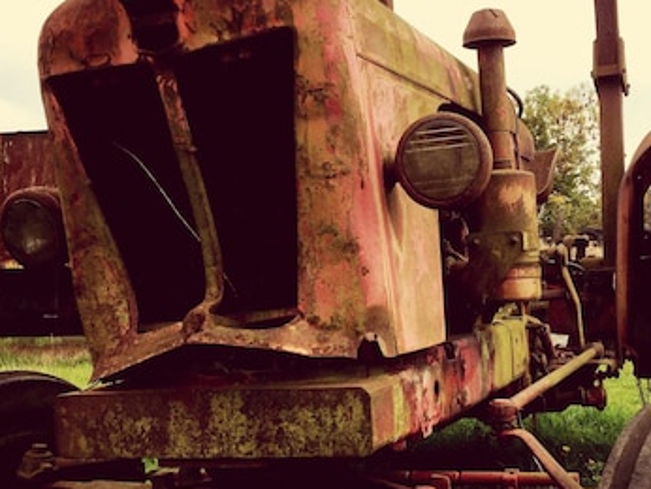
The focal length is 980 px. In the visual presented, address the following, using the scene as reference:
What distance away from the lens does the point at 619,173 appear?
3790 mm

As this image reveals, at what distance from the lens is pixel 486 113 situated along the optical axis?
2685mm

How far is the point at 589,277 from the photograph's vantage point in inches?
159

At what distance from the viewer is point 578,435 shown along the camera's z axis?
4.98m

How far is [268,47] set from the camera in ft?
7.28

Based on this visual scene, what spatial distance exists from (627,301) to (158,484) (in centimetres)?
172

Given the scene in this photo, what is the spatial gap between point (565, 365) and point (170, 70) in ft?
6.10

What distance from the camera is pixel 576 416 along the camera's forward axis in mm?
5581

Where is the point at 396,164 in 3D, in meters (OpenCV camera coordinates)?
(0.16, -0.18, 2.22)

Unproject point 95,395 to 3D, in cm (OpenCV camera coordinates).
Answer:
(-53, 35, 226)

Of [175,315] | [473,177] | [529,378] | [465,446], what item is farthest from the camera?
[465,446]

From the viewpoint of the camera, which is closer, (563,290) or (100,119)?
(100,119)

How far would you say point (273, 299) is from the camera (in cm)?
239

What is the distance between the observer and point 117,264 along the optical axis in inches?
96.1

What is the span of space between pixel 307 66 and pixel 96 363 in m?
0.90

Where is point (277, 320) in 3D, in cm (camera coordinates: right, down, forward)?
(-11, 18, 227)

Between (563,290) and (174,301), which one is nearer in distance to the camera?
(174,301)

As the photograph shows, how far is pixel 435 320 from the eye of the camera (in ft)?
8.15

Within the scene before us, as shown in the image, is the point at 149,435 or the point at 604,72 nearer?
the point at 149,435

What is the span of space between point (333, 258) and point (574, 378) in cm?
194

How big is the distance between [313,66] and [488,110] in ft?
2.29

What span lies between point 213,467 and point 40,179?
1008 cm

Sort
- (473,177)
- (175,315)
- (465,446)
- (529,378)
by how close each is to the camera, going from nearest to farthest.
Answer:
1. (473,177)
2. (175,315)
3. (529,378)
4. (465,446)
